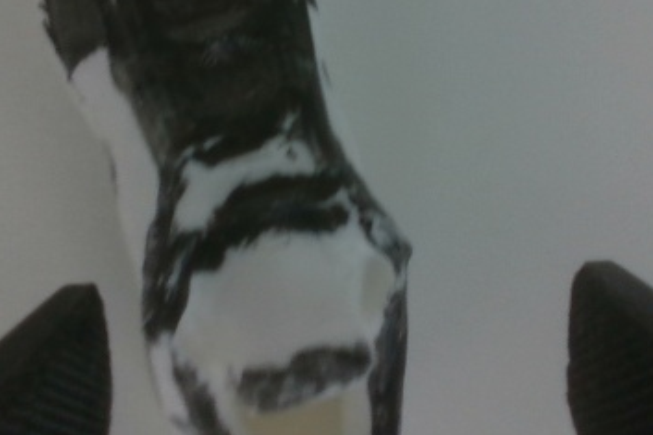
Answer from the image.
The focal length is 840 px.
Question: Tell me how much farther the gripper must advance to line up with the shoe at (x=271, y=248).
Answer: 1.5 cm.

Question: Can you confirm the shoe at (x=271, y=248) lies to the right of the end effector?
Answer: Nope.

